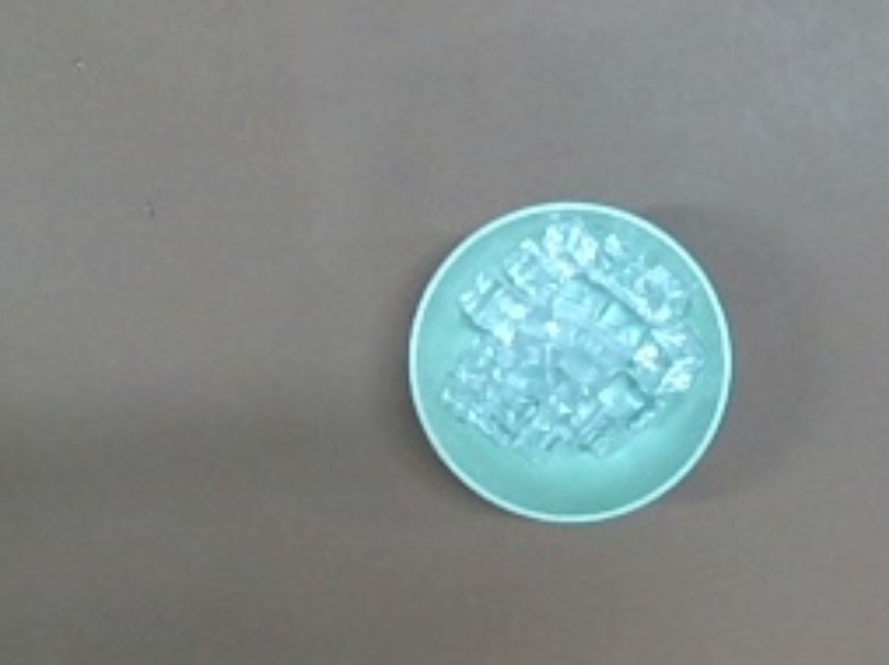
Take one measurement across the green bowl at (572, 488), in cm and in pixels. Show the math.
Real size: about 13.4 cm
Opposite edges: (411, 364), (729, 364)
Size in pixels = 729 - 411 = 318 px
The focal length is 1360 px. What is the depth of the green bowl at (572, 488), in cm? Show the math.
Depth = focal length * real size / size in pixels = 1360 * 13.4 / 318 = 57.3 cm
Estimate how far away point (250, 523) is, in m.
0.633
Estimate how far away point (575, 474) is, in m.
0.595
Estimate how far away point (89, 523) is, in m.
0.635
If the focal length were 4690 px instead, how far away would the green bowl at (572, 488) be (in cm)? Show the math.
Depth = focal length * real size / size in pixels = 4690 * 13.4 / 318 = 197.6 cm
